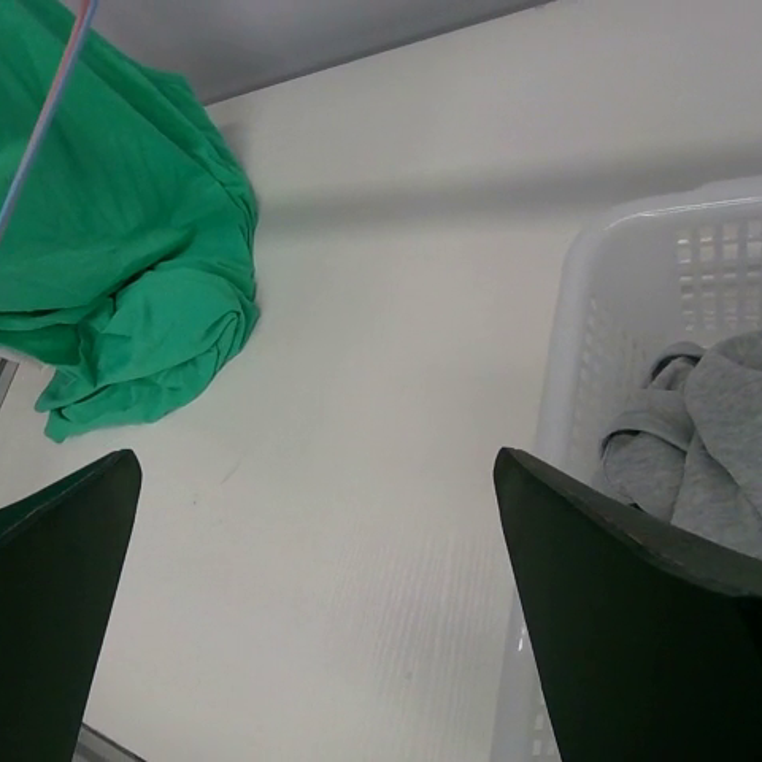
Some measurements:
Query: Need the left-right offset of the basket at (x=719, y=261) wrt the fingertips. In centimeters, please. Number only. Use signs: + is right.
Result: +21.3
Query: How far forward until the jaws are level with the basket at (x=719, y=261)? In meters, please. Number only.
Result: 0.179
